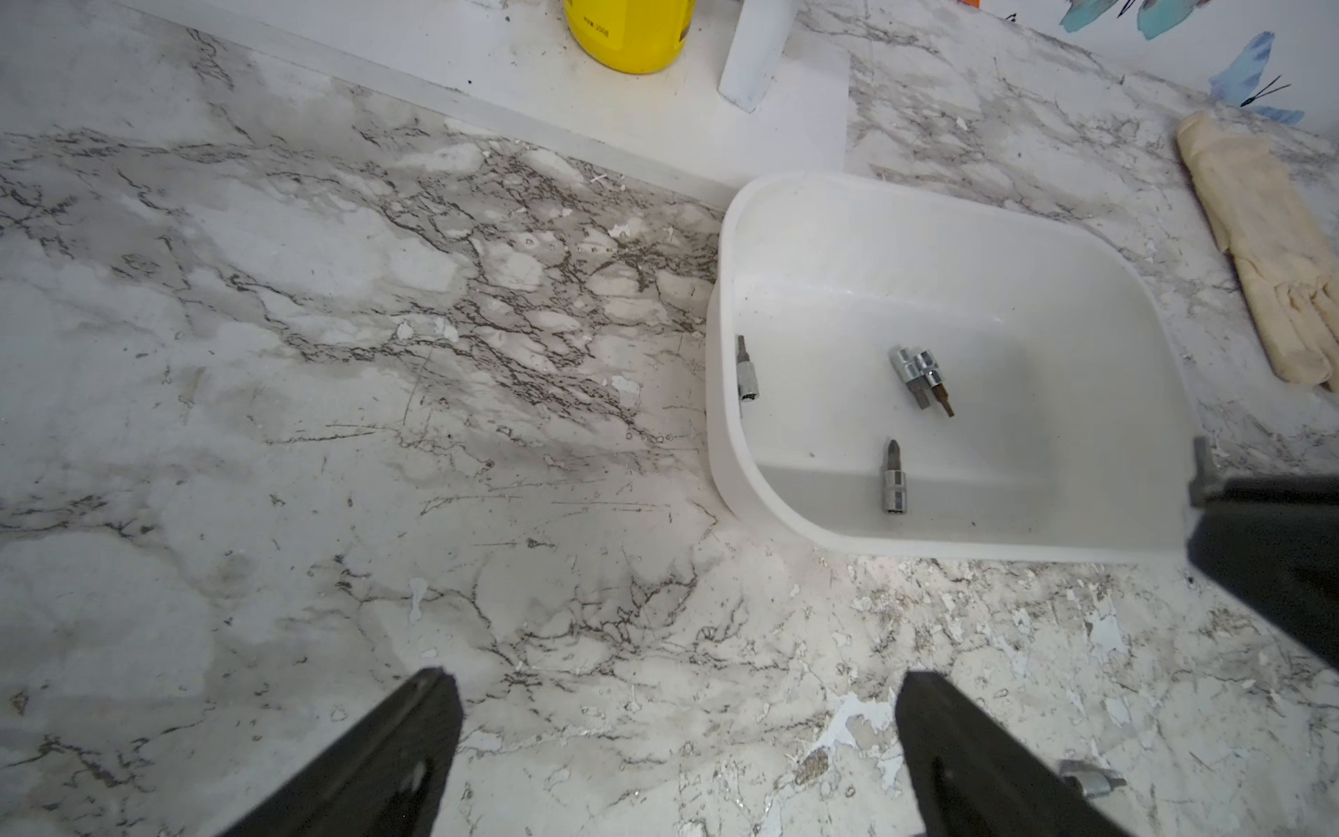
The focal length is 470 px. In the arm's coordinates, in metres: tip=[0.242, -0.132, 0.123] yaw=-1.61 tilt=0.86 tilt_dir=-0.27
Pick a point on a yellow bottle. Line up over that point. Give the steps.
Yellow bottle: pixel (630, 33)
Spot straight below the gripper: (608, 652)
Gap right in the image ≈ -0.009 m (measured parallel to the ground, though from here the point appears right of the landing spot)
Gap up in the image ≈ 0.285 m
Image right, in the arm's axes = (cos(yaw), sin(yaw)) = (cos(-1.61), sin(-1.61)) = (-0.039, -0.999)
Image up, in the arm's axes = (-sin(yaw), cos(yaw)) = (0.999, -0.039)
Move = gap right · image right + gap up · image up = -0.009 · (-0.039, -0.999) + 0.285 · (0.999, -0.039) = (0.285, -0.002) m
New position = tip + move = (0.242, -0.132) + (0.285, -0.002) = (0.527, -0.134) m
Length of the move = √(0.285² + (-0.002)²) = 0.285 m
Lined up before moving (within 0.02 m)? 0.285 ≥ 0.02, so no
